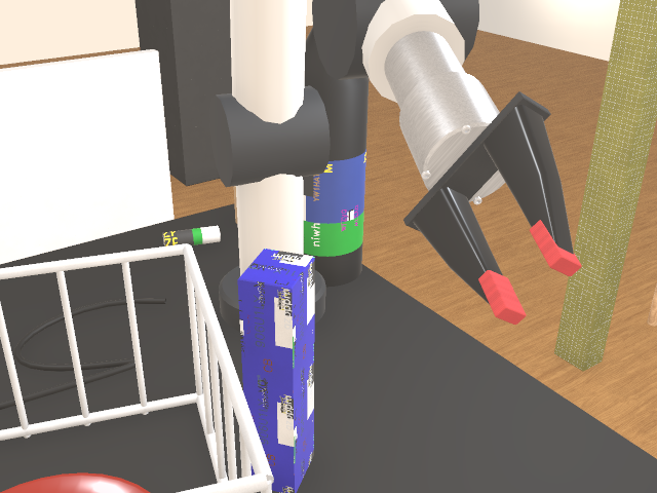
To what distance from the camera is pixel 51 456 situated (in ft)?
1.998

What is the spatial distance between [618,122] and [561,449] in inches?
50.19

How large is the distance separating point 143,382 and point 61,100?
2.419 feet

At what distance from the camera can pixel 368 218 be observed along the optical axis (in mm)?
2849

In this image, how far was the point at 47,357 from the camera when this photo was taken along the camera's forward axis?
0.728m

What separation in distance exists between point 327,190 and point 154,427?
309mm

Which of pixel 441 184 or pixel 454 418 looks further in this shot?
pixel 454 418

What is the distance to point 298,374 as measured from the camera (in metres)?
0.531

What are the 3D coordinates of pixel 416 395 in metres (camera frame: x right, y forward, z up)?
(0.081, 0.683, -0.138)

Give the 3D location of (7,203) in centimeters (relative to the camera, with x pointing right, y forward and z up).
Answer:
(-53.7, 123.5, 7.1)

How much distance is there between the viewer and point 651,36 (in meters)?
1.592

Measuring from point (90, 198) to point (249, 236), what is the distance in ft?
2.226

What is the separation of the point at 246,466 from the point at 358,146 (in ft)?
1.434

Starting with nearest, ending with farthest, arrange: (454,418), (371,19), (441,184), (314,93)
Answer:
(441,184), (371,19), (454,418), (314,93)

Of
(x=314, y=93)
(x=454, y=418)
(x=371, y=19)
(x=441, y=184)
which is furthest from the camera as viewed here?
(x=314, y=93)

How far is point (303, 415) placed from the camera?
0.562 m

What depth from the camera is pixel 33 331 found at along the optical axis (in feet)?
2.488

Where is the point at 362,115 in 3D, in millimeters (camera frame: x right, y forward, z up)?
(36, 783, 139)

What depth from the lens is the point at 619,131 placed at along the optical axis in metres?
1.717

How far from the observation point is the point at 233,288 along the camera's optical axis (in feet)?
2.569

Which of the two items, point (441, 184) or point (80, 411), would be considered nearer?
point (441, 184)

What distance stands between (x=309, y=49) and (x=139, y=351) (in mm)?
348

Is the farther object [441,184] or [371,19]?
[371,19]
